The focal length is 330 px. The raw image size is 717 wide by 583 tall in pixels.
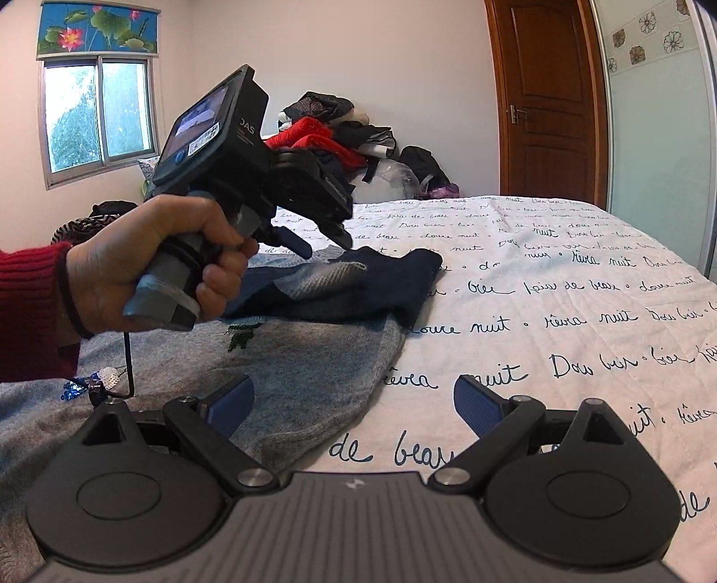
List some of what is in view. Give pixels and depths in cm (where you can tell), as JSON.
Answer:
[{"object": "grey sweater", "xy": [305, 368], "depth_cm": 23.7}, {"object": "window", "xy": [99, 117]}]

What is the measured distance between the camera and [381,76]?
2.12 metres

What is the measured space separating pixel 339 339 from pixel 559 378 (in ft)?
0.55

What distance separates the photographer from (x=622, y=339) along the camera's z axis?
20.9 centimetres

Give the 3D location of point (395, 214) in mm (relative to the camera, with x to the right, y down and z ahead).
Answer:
(81, -171, 657)

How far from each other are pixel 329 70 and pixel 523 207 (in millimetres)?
2320

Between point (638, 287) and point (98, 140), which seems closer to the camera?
point (638, 287)

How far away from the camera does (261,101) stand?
0.21 metres

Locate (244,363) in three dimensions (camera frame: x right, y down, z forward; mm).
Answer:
(-86, 50, 249)

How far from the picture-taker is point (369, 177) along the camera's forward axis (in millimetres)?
2059

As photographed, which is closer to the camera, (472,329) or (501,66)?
(472,329)

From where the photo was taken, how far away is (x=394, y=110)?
2.22 m

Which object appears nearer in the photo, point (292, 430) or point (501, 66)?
point (292, 430)

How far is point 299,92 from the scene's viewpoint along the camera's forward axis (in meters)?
2.33

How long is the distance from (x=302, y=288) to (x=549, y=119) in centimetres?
251.0

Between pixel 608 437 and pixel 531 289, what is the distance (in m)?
0.27

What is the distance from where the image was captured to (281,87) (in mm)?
2337

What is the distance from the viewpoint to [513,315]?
270mm
